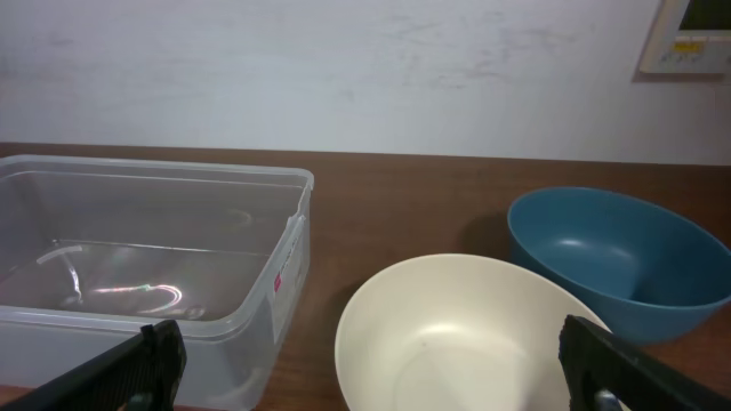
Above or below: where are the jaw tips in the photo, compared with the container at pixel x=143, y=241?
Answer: Below
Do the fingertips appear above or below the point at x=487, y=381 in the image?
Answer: Above
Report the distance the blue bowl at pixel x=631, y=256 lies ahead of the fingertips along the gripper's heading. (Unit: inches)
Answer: ~9.6 inches
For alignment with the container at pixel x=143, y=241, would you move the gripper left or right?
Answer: Left
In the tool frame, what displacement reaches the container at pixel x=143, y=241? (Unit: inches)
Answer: Left: 9.4 inches; down: 5.2 inches; forward: 10.8 inches
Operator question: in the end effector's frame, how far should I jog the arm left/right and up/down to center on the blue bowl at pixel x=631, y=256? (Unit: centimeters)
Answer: Right: 26.8 centimeters; down: 12.9 centimeters
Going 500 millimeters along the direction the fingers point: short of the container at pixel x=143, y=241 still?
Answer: No
